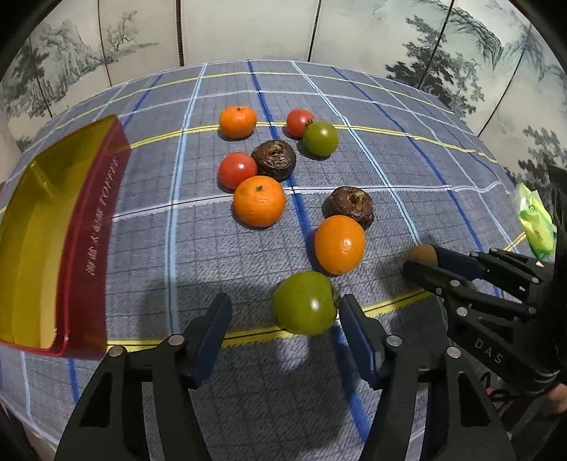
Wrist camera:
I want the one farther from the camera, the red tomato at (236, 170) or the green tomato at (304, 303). the red tomato
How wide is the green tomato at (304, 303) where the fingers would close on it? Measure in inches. 1.3 inches
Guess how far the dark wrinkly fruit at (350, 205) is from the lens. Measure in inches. 6.0 inches
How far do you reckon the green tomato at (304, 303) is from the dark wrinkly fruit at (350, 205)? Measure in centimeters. 8.3 centimeters
